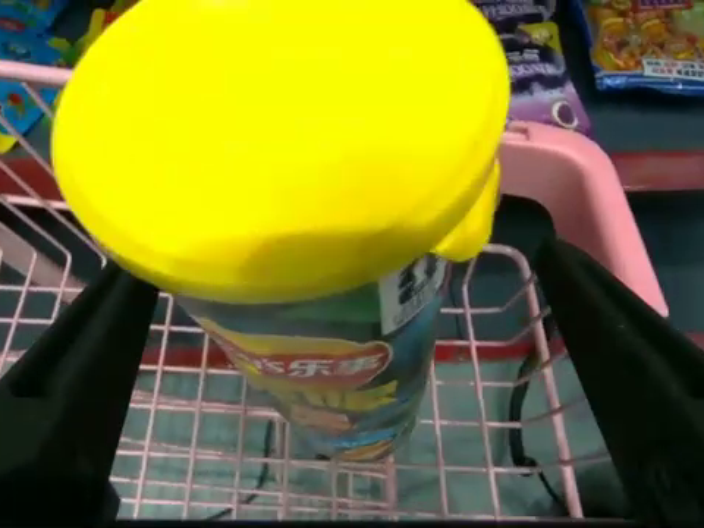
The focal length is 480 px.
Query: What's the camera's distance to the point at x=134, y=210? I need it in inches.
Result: approx. 2.3 in
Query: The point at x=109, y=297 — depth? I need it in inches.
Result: approx. 3.8 in
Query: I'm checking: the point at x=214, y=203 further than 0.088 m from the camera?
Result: nope
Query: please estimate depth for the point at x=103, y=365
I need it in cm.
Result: approx. 8.6 cm
